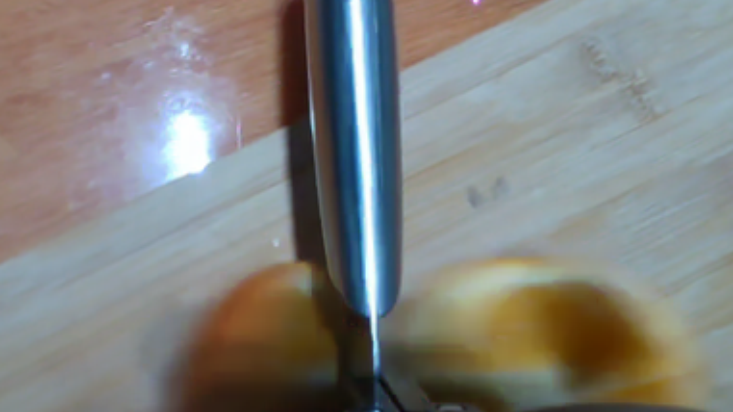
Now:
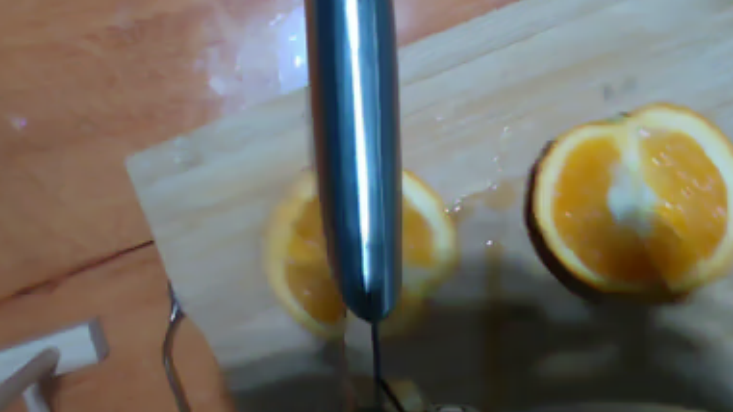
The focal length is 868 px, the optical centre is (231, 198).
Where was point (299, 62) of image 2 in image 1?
[93, 183]
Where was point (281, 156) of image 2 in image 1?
[73, 313]
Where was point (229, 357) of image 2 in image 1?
out of view
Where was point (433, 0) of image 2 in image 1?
[254, 98]
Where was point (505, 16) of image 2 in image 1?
hidden
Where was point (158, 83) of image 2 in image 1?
out of view
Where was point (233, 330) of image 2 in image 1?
out of view
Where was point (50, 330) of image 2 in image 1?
out of view
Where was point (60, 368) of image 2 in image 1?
out of view
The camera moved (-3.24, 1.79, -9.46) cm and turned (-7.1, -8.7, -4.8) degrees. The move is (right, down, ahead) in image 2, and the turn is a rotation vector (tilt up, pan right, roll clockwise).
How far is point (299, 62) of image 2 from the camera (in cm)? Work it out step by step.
Match in image 1: (93, 183)
Lens distortion: small
With the camera's turn undone = (93, 183) rotated by (7.1, 8.7, 4.8) degrees = (231, 69)
Disparity in x = 231 - 299 = -68 px
Pixels from centre = 231 - 231 = 0 px
Depth = (focal length * move right - pixels from centre * move ahead) / disparity = (868 * (-3.24) - 0 * (-9.46)) / (-68) = (-2812.32 - 0) / (-68) = -2812.32 / (-68) = 41.4 cm
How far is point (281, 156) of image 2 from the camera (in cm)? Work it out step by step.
Match in image 1: (73, 313)
Lens distortion: small
With the camera's turn undone = (73, 313) rotated by (7.1, 8.7, 4.8) degrees = (203, 196)
Disparity in x = 203 - 281 = -78 px
Pixels from centre = 203 - 231 = -28 px
Depth = (focal length * move right - pixels from centre * move ahead) / disparity = (868 * (-3.24) - (-28) * (-9.46)) / (-78) = (-2812.32 - 264.88) / (-78) = -3077.2 / (-78) = 39.5 cm
